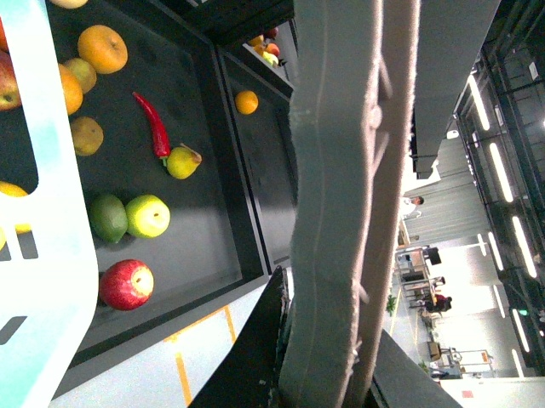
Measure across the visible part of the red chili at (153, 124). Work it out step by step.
True size ≈ 13.8 cm
Edge pixels: (143, 97), (166, 157)
Size in the image = √((166 - 143)² + (157 - 97)²) = 64 px
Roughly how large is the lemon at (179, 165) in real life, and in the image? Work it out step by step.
True size ≈ 7.4 cm
Edge pixels: (173, 176), (191, 148)
Size in the image = √((191 - 173)² + (176 - 148)²) = 33 px
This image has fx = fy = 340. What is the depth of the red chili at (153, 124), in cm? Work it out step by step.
Distance = focal length × true size / size in the image = 340 × 13.8 / 64 = 73.3 cm
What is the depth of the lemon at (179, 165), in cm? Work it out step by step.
Distance = focal length × true size / size in the image = 340 × 7.4 / 33 = 76.2 cm
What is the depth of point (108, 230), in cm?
54.3
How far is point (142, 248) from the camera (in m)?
0.636
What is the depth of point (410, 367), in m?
0.064
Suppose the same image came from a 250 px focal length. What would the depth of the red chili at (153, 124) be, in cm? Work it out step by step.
Distance = focal length × true size / size in the image = 250 × 13.8 / 64 = 53.9 cm
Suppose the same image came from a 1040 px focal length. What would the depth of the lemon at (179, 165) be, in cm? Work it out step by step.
Distance = focal length × true size / size in the image = 1040 × 7.4 / 33 = 233.2 cm
